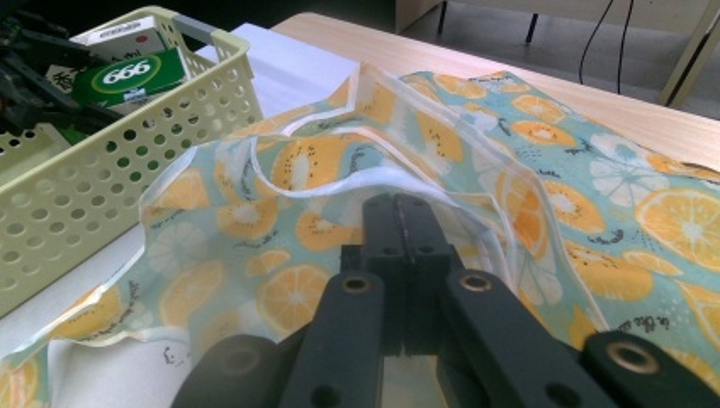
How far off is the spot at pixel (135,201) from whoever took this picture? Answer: about 0.28 metres
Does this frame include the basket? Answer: yes
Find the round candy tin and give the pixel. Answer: I can't see the round candy tin here.
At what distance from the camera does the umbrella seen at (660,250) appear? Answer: I can't tell, because I don't see any umbrella.
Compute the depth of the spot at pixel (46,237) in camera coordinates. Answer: about 0.25 metres
